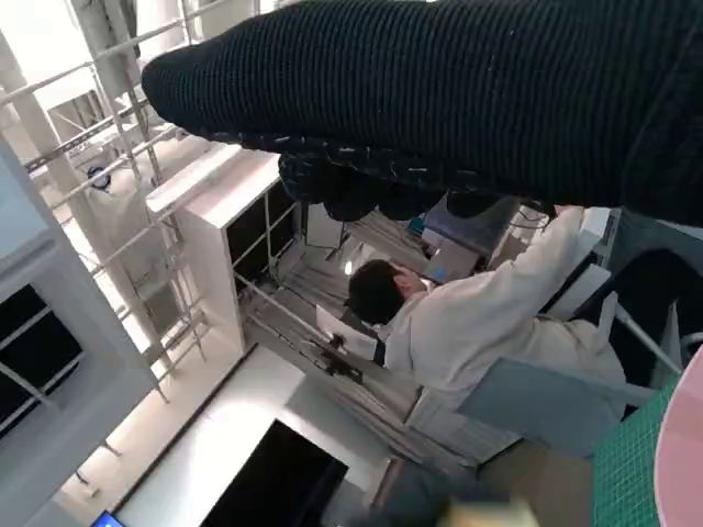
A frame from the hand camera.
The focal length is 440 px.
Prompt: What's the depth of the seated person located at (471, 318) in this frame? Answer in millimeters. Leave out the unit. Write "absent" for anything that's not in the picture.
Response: 1025

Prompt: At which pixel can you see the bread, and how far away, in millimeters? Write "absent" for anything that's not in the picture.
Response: absent

